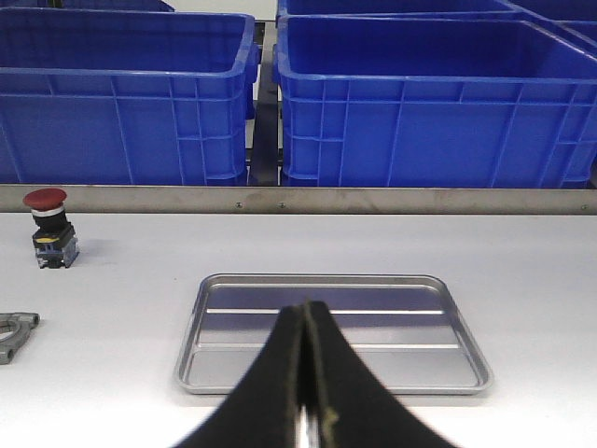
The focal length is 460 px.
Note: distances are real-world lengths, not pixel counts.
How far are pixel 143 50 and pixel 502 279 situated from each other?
2.175 ft

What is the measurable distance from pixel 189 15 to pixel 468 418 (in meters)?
0.707

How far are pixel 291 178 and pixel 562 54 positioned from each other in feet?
1.425

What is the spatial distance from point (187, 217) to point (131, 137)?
0.383ft

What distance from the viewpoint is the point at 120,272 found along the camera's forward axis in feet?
1.560

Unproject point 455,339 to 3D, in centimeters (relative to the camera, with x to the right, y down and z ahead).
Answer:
(13.5, 10.6, 38.9)

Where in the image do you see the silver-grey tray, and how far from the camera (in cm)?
(333, 292), 44.6 cm

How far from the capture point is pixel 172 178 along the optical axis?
1.943ft

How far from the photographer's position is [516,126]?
1.827 ft

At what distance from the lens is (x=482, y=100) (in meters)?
0.535

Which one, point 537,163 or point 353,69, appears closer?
point 537,163

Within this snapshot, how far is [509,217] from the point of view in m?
0.602

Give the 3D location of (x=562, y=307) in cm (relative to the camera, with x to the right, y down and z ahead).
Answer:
(25.2, 8.9, 43.7)

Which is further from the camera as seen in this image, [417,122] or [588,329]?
[417,122]

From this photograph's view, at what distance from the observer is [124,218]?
0.581 m

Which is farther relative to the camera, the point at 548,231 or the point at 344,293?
the point at 548,231

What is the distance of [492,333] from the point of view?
402 mm

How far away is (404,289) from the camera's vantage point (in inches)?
17.78
